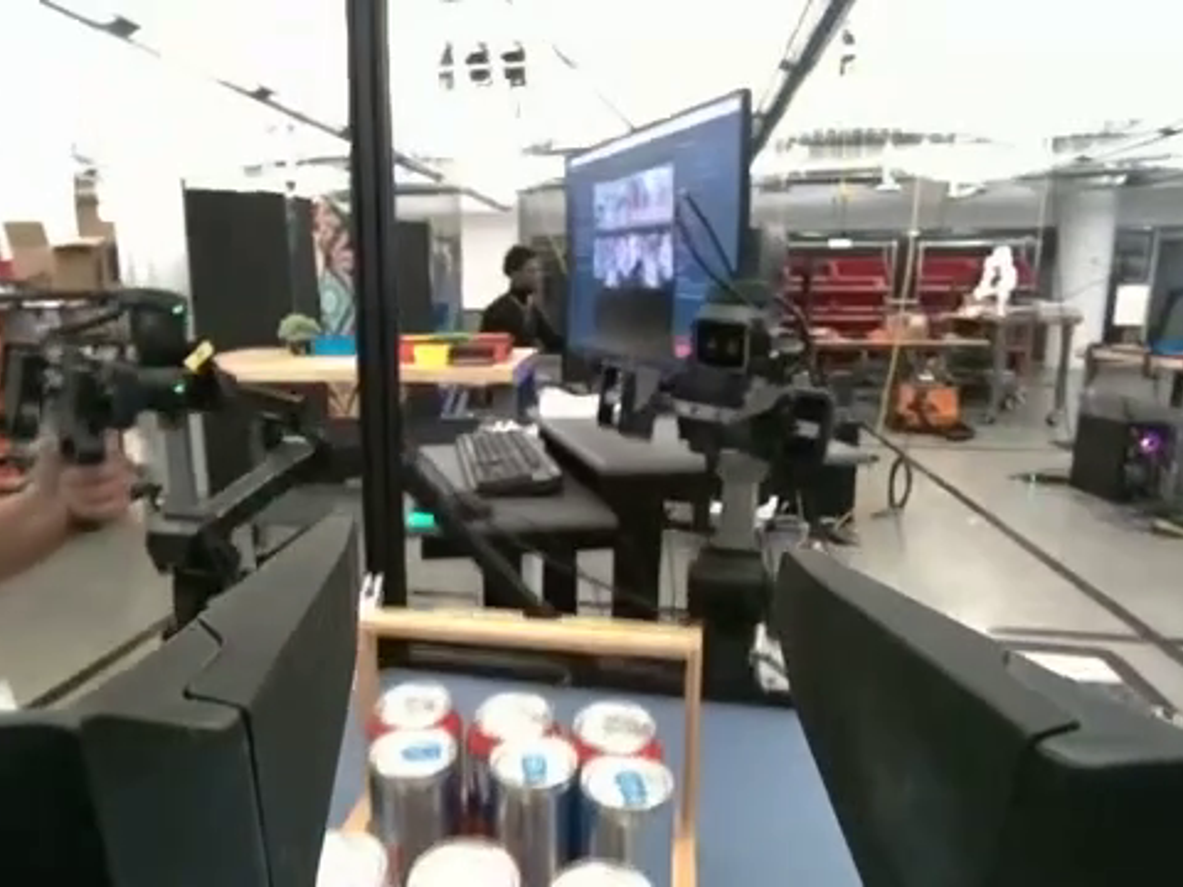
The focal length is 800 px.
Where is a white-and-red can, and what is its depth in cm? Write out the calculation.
Location: (614, 725)
Edge pixels: (572, 732), (656, 729)
Apparent size = √((656 - 572)² + (732 - 729)²) = 84 px
Real size ≈ 5.6 cm
Depth = focal length · real size / apparent size = 800 · 5.6 / 84 = 53.3 cm
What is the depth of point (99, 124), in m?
5.422
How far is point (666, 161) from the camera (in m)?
1.659
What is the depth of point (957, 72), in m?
5.166
